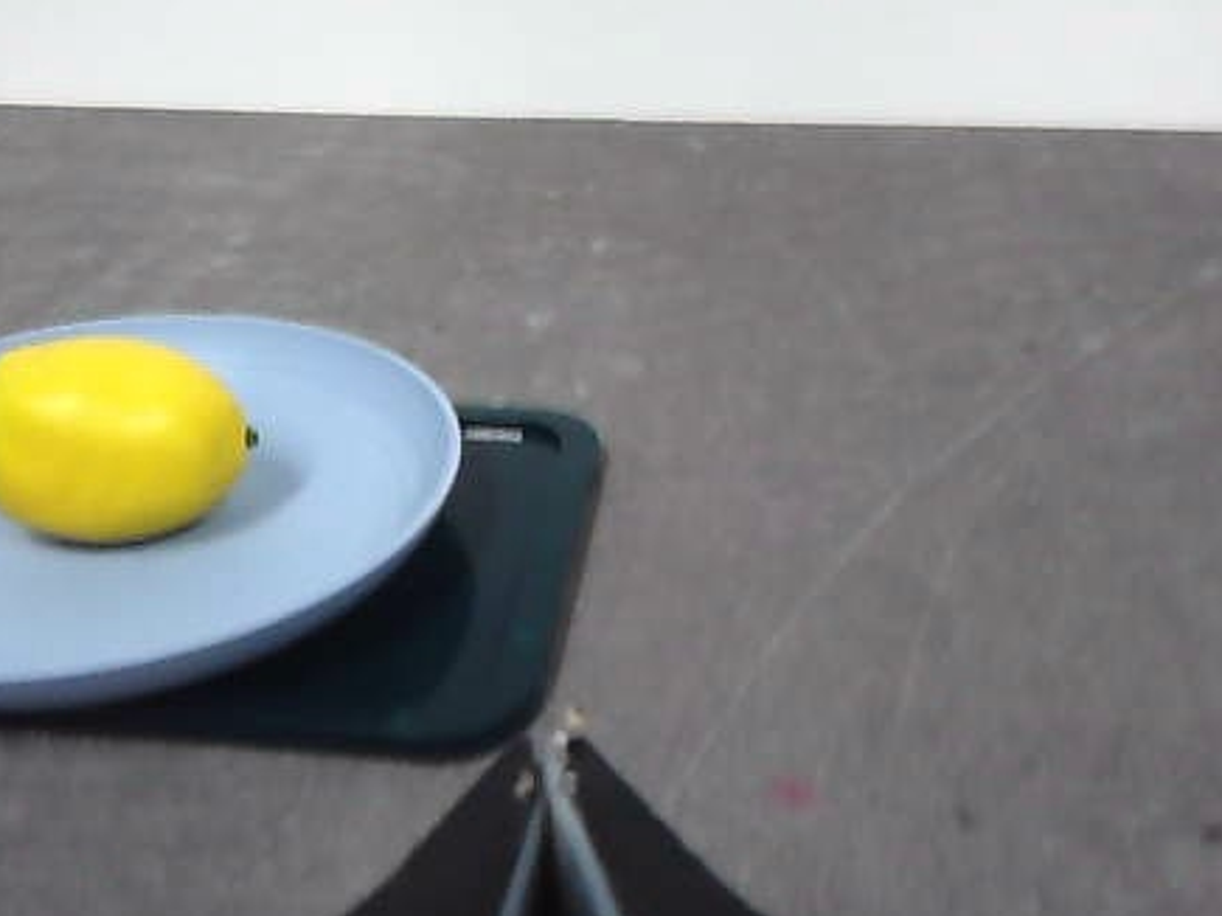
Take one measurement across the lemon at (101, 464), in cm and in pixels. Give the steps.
Actual size ≈ 5.6 cm
Edge pixels: (101, 338), (101, 543)
Size in the image = 543 − 338 = 205 px
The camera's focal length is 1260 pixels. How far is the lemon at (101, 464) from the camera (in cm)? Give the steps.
Depth = focal length × actual size / size in the image = 1260 × 5.6 / 205 = 34.4 cm
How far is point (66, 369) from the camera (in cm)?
33.7
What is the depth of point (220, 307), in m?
0.52
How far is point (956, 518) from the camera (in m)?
0.38
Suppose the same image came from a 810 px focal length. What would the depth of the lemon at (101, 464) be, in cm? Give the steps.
Depth = focal length × actual size / size in the image = 810 × 5.6 / 205 = 22.1 cm
